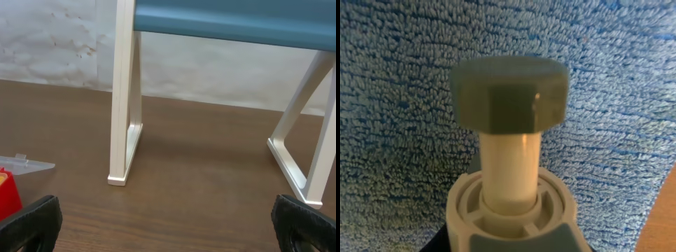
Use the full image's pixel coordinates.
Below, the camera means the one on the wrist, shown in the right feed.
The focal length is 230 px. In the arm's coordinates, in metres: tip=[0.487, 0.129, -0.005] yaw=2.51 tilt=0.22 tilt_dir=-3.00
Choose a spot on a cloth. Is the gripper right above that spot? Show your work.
Cloth: pixel (366, 105)
Spot straight below the gripper: (500, 210)
Offset right in the picture ≈ -0.043 m
Offset up in the picture ≈ 0.049 m
Picture right, in the arm's axes = (cos(yaw), sin(yaw)) = (cos(2.51), sin(2.51)) = (-0.807, 0.590)
Picture up, in the arm's axes = (-sin(yaw), cos(yaw)) = (-0.590, -0.807)
Move = offset right × picture right + offset up × picture up = -0.043 × (-0.807, 0.590) + 0.049 × (-0.590, -0.807) = (0.006, -0.065) m
New position = tip + move = (0.487, 0.129) + (0.006, -0.065) = (0.493, 0.064) m
Distance to move = √(0.006² + (-0.065)²) = 0.065 m
Lined up (within 0.02 m)? 0.065 ≥ 0.02, so no
